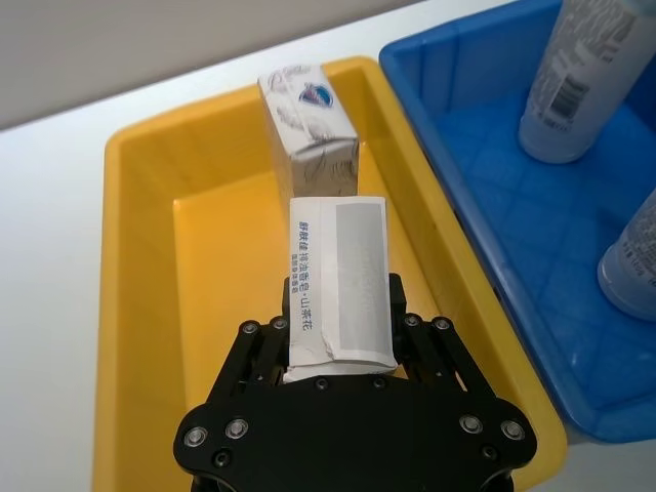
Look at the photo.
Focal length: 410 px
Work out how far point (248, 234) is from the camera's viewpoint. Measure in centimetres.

28.1 cm or so.

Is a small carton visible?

Yep.

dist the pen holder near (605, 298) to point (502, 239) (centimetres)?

The camera can't see the pen holder from here.

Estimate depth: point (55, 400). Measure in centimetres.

It's 24.9 cm away.

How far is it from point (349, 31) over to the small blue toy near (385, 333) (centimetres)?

The camera can't see the small blue toy from here.

